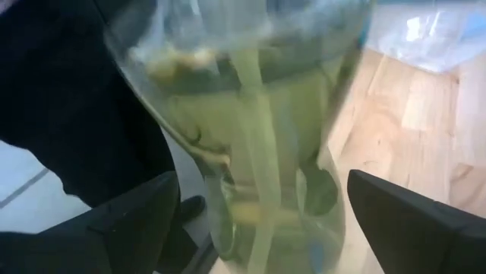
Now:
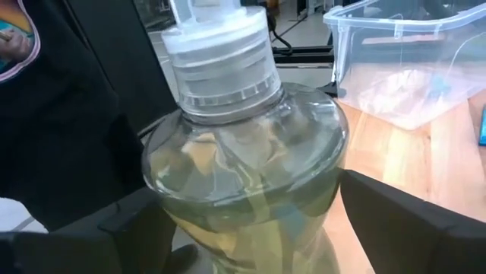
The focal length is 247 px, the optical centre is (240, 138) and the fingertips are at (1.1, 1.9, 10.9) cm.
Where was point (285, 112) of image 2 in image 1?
out of view
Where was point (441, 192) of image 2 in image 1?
[465, 136]
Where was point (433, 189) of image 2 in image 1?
[457, 133]
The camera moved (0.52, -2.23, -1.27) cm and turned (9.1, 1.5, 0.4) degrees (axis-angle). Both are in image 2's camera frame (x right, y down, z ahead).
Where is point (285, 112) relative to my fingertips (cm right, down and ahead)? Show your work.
In image 1: out of view, so can't triangulate
Estimated depth ~ 9.1 cm
Right of the camera = (x - centre x) * depth / focal length = (285 - 240) * 9.1 / 247 = 1.7 cm
Down from the camera = (y - centre y) * depth / focal length = (112 - 138) * 9.1 / 247 = -1.0 cm
Offset = (right, down, depth) - fingertips = (1.7, -1.0, 9.1) - (1.1, 1.9, 10.9) = (0.6, -2.9, -1.8) cm
Would the fingertips close on that exact spot? no
